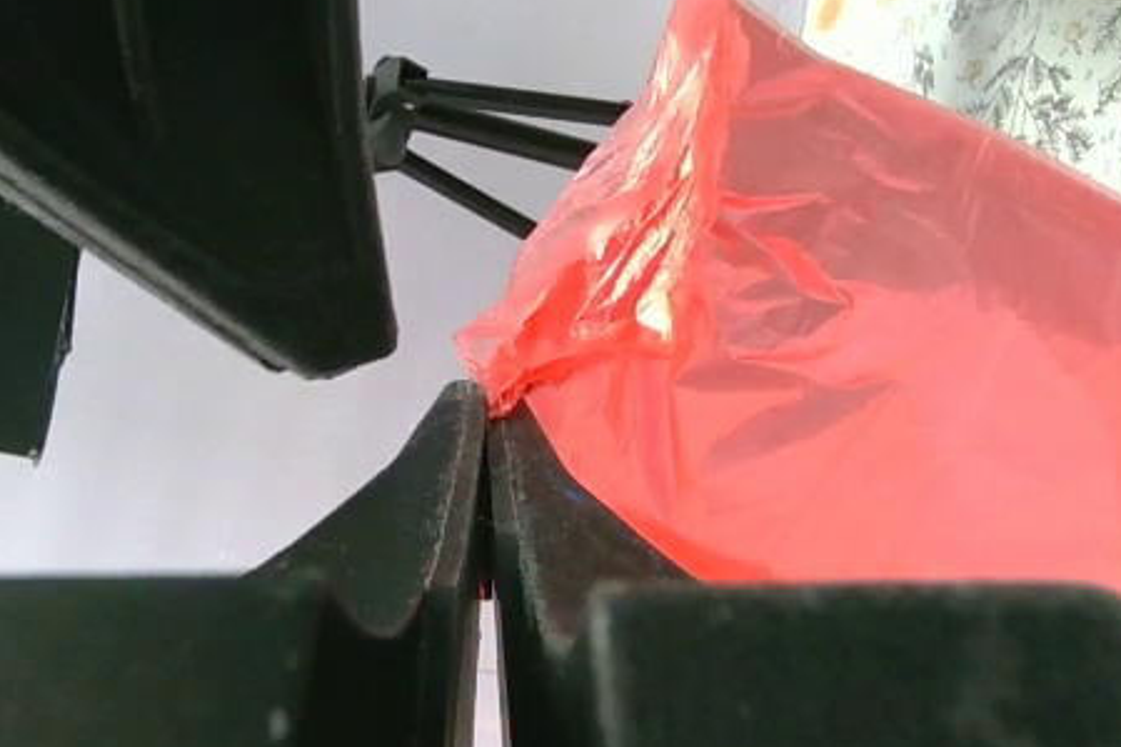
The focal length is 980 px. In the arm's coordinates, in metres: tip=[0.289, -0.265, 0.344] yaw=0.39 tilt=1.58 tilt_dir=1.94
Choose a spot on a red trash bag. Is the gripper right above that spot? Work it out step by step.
Red trash bag: pixel (835, 336)
Going straight down, the gripper lands at: (650, 441)
Offset right in the picture ≈ 0.008 m
Offset up in the picture ≈ 0.026 m
Picture right, in the arm's axes = (cos(yaw), sin(yaw)) = (cos(0.39), sin(0.39)) = (0.925, 0.380)
Picture up, in the arm's axes = (-sin(yaw), cos(yaw)) = (-0.380, 0.925)
Move = offset right × picture right + offset up × picture up = 0.008 × (0.925, 0.380) + 0.026 × (-0.380, 0.925) = (-0.002, 0.027) m
New position = tip + move = (0.289, -0.265) + (-0.002, 0.027) = (0.287, -0.238) m
Distance to move = √((-0.002)² + 0.027²) = 0.027 m
Lined up (within 0.02 m)? 0.027 ≥ 0.02, so no
